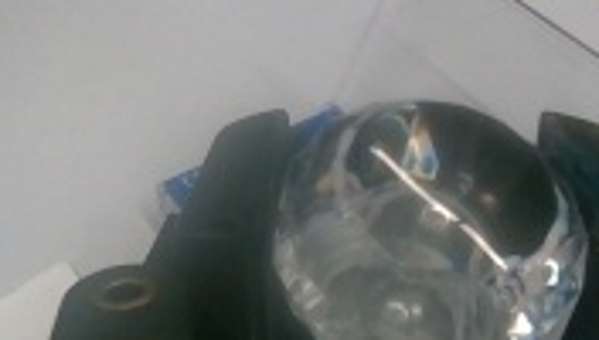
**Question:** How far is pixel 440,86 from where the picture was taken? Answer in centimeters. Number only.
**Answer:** 28.8

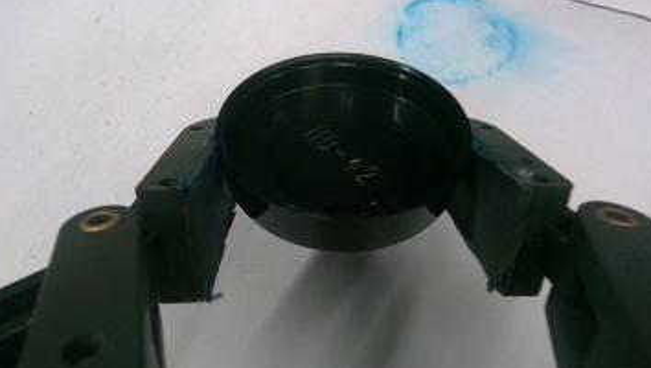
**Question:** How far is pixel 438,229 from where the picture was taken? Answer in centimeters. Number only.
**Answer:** 12.8

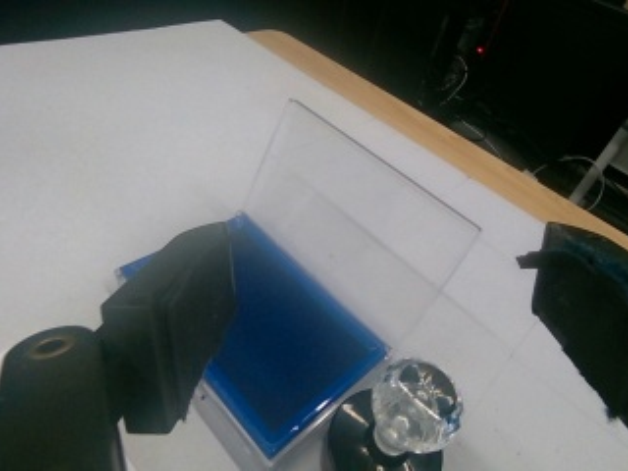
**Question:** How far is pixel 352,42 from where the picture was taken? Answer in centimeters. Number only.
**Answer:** 141.4

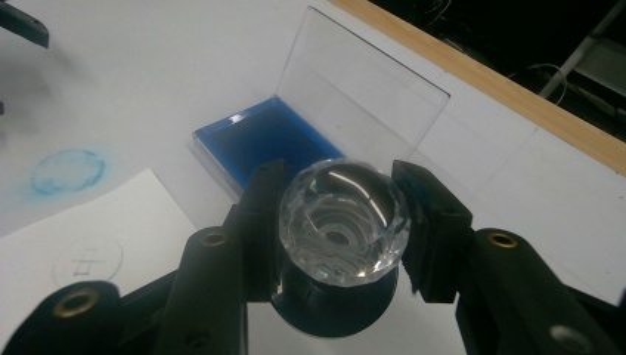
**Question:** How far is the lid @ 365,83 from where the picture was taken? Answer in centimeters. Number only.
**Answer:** 24.9

